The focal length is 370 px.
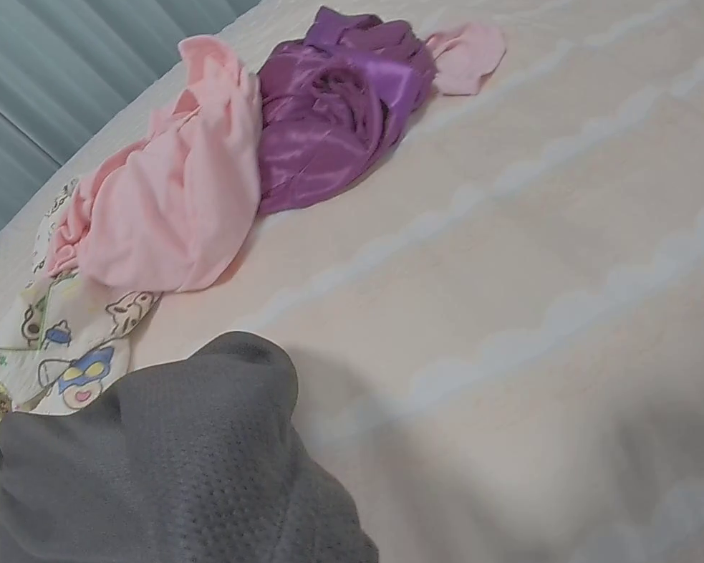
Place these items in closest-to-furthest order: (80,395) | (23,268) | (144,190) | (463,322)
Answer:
(463,322) → (80,395) → (144,190) → (23,268)

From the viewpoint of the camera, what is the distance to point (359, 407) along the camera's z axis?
0.483 ft

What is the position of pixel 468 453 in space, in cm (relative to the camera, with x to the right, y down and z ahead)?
(4.2, 5.6, 12.2)

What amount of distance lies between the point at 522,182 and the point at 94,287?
27.9 centimetres

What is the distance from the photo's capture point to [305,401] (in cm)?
15.7

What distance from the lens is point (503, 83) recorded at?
24.3 cm

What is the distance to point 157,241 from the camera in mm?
215

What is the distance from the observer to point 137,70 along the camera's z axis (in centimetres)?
119.7

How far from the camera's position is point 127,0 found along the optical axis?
1027 millimetres

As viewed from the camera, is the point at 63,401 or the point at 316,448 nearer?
the point at 316,448

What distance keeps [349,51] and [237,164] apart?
11.3cm

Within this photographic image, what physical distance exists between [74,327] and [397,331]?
21.1 cm

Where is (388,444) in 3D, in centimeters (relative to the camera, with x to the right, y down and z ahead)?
(1.6, 5.9, 13.4)

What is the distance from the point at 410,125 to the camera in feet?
0.828

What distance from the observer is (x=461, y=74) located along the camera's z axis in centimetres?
25.7

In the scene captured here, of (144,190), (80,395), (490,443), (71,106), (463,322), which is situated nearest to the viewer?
(490,443)

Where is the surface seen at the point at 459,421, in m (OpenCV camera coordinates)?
(0.040, 0.048, 0.130)

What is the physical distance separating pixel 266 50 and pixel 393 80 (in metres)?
0.399

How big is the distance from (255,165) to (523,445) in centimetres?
22.3

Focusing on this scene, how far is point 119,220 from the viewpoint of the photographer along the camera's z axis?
0.221 meters

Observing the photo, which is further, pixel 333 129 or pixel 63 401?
pixel 333 129

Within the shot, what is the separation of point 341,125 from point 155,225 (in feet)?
0.448
